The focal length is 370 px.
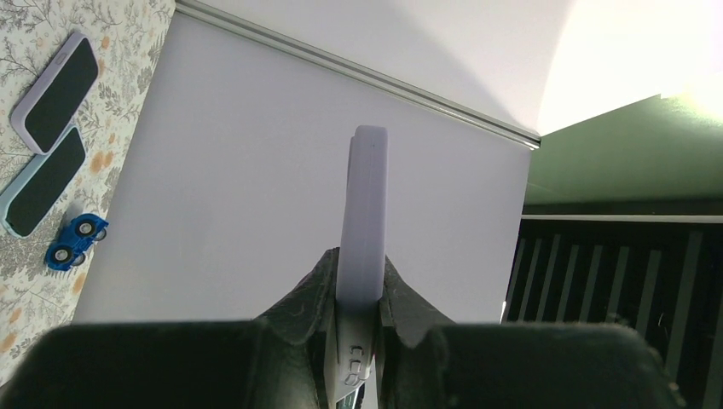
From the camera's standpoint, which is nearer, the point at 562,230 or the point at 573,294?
the point at 573,294

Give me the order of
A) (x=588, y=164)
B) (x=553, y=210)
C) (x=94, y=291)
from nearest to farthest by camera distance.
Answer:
(x=94, y=291) < (x=588, y=164) < (x=553, y=210)

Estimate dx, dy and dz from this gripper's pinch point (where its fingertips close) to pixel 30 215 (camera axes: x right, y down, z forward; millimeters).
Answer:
(-409, -10, 298)

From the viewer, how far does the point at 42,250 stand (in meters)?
0.522

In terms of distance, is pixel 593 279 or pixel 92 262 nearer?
pixel 92 262

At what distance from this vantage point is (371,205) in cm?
10.7

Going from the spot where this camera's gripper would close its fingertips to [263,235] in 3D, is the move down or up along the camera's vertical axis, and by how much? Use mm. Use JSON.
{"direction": "down", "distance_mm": 42}

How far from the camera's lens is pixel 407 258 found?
90.5cm

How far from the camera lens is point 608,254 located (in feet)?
6.571

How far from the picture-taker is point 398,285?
100 millimetres

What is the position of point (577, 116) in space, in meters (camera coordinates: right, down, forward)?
(0.504, -0.217, 0.855)

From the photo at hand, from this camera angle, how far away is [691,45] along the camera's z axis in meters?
0.568

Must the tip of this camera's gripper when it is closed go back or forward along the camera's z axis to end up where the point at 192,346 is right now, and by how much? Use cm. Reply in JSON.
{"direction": "back", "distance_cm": 11.7}

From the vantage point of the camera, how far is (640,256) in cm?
182.9

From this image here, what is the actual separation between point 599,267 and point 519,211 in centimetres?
140.0

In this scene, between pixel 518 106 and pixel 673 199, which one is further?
pixel 673 199

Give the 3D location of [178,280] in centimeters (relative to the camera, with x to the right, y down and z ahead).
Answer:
(-38.9, 15.2, 76.7)

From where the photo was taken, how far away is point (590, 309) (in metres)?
2.006

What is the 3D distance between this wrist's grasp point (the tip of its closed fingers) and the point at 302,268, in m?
0.711

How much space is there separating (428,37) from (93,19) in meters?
0.537

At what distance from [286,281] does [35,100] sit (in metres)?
0.547

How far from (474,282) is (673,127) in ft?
2.715

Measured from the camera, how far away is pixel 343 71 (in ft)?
2.829

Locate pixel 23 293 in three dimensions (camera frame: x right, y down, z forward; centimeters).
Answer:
(-47.2, 11.8, 50.4)

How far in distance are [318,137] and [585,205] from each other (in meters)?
1.797

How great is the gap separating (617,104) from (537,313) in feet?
6.273

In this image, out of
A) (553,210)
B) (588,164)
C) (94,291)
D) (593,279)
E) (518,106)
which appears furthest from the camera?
(553,210)
